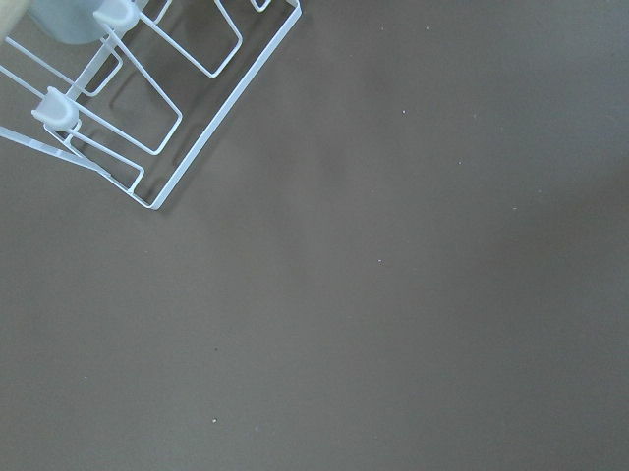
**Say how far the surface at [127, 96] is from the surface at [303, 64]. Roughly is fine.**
Close to 0.17 metres.

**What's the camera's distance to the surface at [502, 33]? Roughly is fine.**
The surface at [502, 33] sits about 0.40 metres away.

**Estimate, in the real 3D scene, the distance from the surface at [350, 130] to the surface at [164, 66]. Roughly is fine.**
Approximately 0.18 metres.

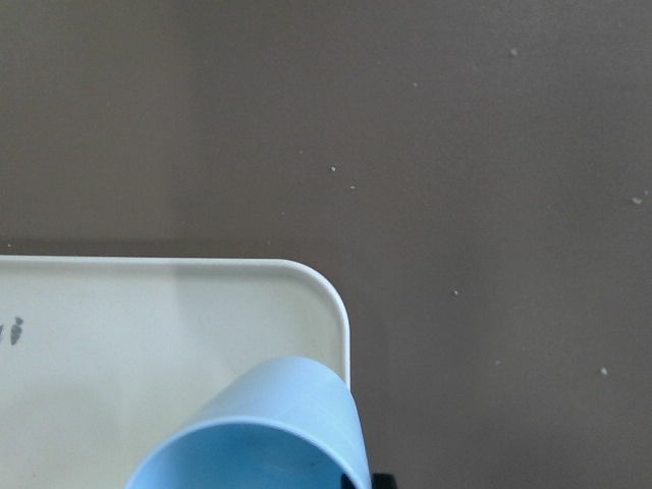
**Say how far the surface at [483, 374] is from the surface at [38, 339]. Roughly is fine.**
Close to 0.24 metres.

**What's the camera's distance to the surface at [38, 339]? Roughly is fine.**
The surface at [38, 339] sits about 0.27 metres away.

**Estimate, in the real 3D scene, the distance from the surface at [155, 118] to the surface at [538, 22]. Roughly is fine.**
Approximately 0.19 metres.

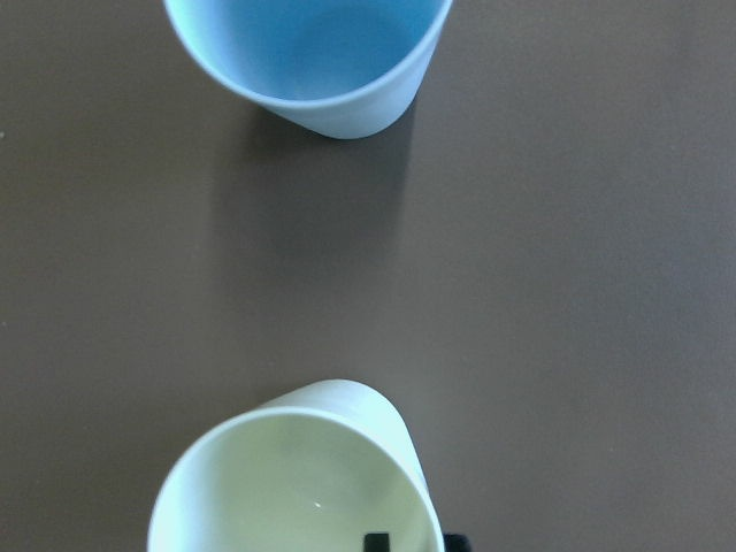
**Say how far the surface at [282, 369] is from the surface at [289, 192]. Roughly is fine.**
Close to 0.07 metres.

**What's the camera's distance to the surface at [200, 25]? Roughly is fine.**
The surface at [200, 25] sits about 0.14 metres away.

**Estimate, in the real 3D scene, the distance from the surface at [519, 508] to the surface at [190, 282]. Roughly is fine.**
Approximately 0.16 metres.

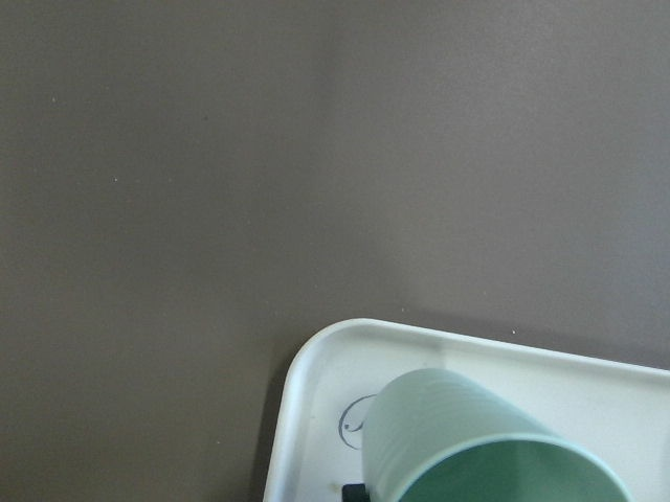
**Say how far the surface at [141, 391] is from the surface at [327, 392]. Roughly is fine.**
Close to 0.08 metres.

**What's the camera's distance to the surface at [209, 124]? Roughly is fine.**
The surface at [209, 124] sits about 0.22 metres away.

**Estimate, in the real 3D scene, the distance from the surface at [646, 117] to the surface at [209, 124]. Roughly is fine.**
Approximately 0.22 metres.

